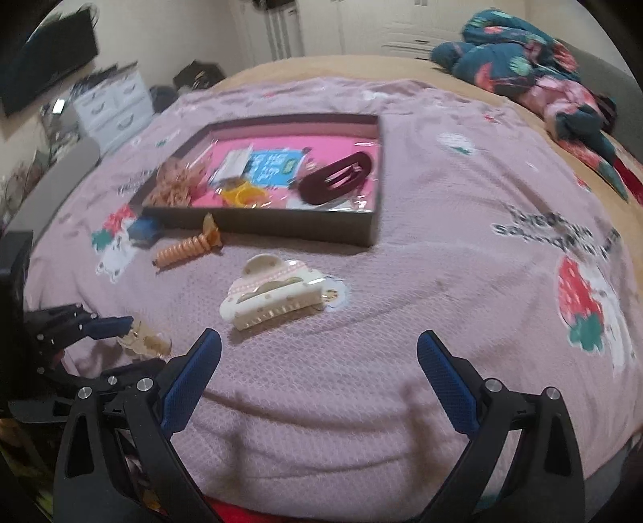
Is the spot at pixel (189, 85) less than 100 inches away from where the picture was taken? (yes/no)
Yes

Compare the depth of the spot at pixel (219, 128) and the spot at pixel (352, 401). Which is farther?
The spot at pixel (219, 128)

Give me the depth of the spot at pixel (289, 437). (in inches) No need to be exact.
5 inches

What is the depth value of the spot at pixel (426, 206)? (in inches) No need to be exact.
9 inches

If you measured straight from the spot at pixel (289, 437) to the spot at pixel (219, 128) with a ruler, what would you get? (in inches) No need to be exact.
18 inches

